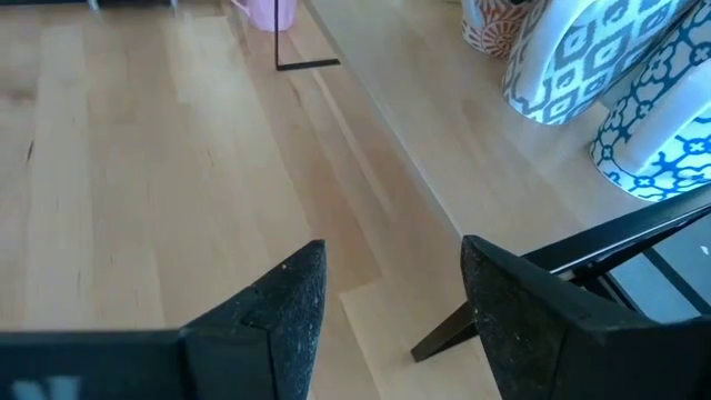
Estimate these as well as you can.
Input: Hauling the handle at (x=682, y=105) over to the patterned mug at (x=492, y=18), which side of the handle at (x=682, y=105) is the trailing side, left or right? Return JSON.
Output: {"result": "right"}
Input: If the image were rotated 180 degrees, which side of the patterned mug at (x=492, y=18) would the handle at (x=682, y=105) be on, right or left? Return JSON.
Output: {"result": "left"}
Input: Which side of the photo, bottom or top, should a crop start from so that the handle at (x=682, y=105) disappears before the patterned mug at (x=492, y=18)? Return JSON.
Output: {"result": "bottom"}
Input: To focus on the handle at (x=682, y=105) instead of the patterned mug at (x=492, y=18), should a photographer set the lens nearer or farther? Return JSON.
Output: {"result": "nearer"}
